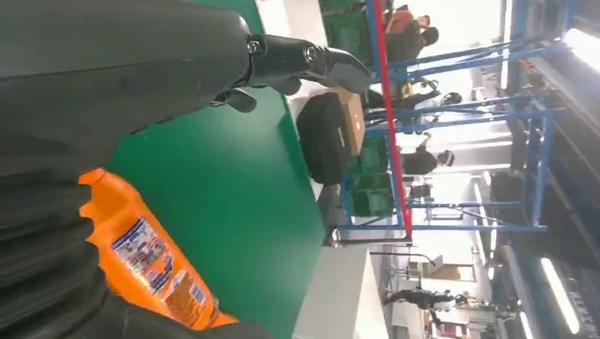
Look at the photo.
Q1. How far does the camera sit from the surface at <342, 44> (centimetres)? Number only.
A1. 213.5

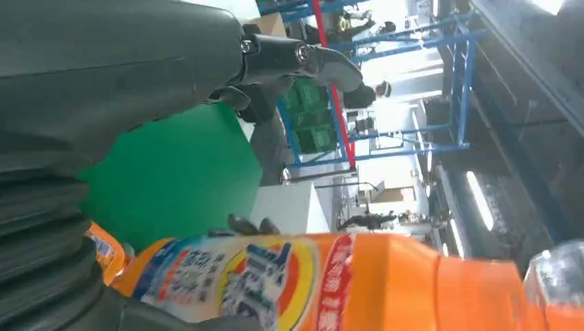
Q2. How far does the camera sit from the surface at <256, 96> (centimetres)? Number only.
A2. 87.1

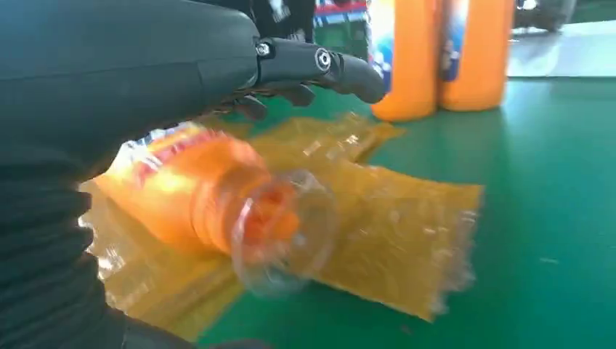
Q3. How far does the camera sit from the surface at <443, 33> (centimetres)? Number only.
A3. 41.1

